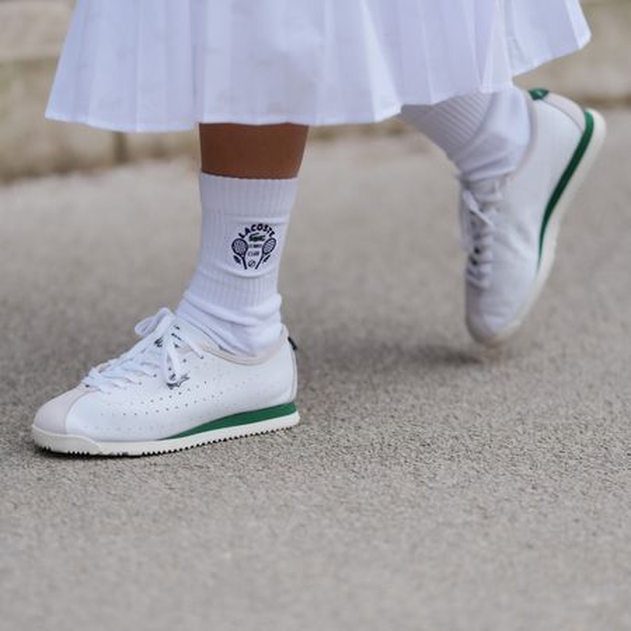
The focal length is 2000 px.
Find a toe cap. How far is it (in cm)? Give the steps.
Position in the image: (58, 411)
Endpoints: (38, 428), (84, 387)
Span in the image = sqrt((84 - 38)^2 + (428 - 387)^2) = 62 px
Real span: about 5.9 cm
Distance = focal length * real span / span in the image = 2000 * 5.9 / 62 = 190.3 cm
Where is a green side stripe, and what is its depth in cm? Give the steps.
Position in the image: (567, 178)
Endpoints: (539, 261), (592, 117)
Span in the image = sqrt((592 - 539)^2 + (261 - 117)^2) = 153 px
Real span: about 17.0 cm
Distance = focal length * real span / span in the image = 2000 * 17.0 / 153 = 222.2 cm
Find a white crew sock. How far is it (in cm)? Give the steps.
Position in the image: (240, 262)
Endpoints: (230, 351), (248, 180)
Span in the image = sqrt((248 - 230)^2 + (351 - 180)^2) = 172 px
Real span: about 16.8 cm
Distance = focal length * real span / span in the image = 2000 * 16.8 / 172 = 195.3 cm
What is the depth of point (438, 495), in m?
1.82
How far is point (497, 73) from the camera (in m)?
1.90
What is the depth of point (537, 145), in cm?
216.4
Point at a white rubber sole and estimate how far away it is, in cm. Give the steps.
Position in the image: (156, 446)
Endpoints: (35, 443), (299, 421)
Span in the image = sqrt((299 - 35)^2 + (443 - 421)^2) = 265 px
Real span: about 25.2 cm
Distance = focal length * real span / span in the image = 2000 * 25.2 / 265 = 190.2 cm
